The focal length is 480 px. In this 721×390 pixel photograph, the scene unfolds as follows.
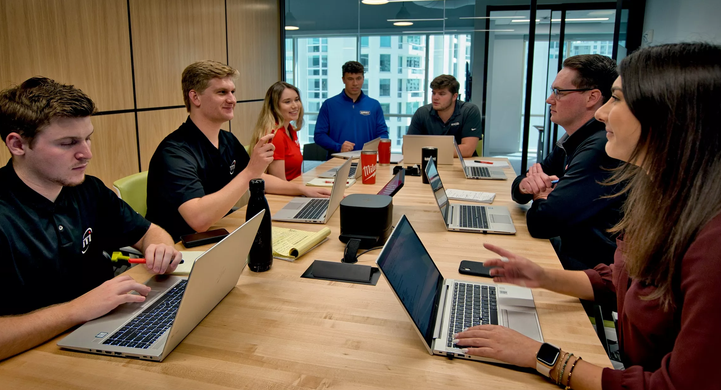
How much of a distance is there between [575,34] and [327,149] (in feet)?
10.3

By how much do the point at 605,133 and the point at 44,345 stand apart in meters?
1.99

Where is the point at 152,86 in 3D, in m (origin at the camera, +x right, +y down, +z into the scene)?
(-1.48, -0.77, 3.46)

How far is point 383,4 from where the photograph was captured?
569cm

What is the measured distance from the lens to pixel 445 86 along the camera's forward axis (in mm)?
4041

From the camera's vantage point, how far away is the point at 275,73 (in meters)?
5.76

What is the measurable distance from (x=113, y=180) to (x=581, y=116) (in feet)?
9.01

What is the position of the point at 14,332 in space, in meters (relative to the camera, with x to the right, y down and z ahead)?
(-0.74, 0.30, 1.04)

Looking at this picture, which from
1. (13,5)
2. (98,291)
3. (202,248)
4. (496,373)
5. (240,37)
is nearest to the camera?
(496,373)

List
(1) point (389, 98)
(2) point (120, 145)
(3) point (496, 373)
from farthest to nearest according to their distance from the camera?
(1) point (389, 98) → (2) point (120, 145) → (3) point (496, 373)

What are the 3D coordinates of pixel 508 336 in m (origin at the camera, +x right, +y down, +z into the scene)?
(0.32, 0.31, 1.05)

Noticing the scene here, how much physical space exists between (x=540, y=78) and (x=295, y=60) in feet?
9.52

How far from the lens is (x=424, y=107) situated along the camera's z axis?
172 inches

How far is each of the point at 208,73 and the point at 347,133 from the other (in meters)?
2.51

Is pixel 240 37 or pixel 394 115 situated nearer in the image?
pixel 240 37

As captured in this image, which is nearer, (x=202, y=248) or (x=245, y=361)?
(x=245, y=361)

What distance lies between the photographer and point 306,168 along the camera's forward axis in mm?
6304

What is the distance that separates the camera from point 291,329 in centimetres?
117

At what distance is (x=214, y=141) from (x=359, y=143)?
2.46 metres

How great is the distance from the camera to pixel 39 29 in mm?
2543

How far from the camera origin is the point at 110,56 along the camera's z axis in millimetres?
3041

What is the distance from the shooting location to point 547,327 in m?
1.19

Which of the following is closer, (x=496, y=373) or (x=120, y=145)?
(x=496, y=373)
